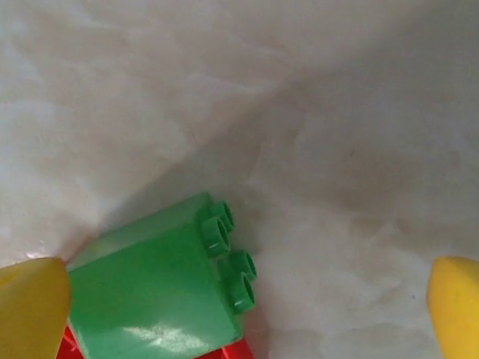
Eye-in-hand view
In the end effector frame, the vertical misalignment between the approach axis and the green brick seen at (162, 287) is 10 millimetres down.
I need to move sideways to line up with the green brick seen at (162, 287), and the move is 21 millimetres left.
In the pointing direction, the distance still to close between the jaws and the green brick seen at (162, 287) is 7 millimetres.
